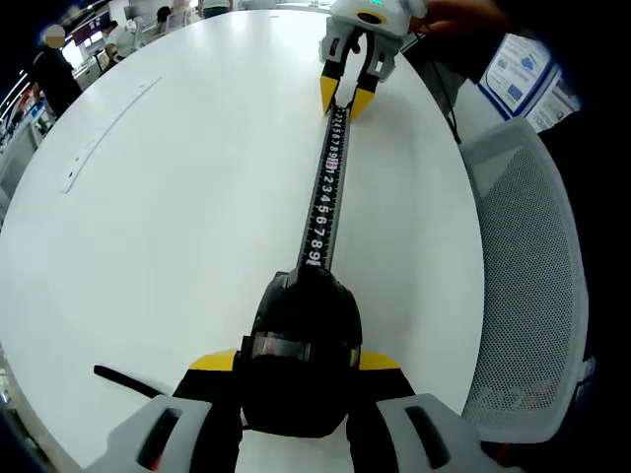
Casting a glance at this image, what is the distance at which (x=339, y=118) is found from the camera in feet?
0.680

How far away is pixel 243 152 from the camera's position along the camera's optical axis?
19.2 centimetres

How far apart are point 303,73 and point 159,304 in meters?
0.378

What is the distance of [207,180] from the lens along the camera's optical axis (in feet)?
0.590

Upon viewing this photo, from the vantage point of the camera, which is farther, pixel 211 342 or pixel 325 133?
pixel 325 133

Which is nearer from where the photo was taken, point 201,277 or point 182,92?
point 201,277

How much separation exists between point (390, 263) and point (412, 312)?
4.8cm

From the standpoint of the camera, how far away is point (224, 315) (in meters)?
0.147

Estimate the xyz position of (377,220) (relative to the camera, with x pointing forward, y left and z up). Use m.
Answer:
(0.178, -0.066, 0.027)

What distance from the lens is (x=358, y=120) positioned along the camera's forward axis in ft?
0.721

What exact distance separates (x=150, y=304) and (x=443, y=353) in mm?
269

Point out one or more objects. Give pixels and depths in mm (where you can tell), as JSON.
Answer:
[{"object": "mesh-backed white chair", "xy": [527, 286]}, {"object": "black tape measure case", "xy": [301, 345], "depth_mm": 69}]

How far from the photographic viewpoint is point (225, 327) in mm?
144

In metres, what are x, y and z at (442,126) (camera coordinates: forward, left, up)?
(0.244, -0.230, 0.205)

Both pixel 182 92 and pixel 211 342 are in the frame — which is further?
pixel 182 92

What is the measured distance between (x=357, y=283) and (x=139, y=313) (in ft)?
0.636

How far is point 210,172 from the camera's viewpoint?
0.182 meters

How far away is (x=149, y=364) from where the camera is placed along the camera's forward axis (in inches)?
4.97
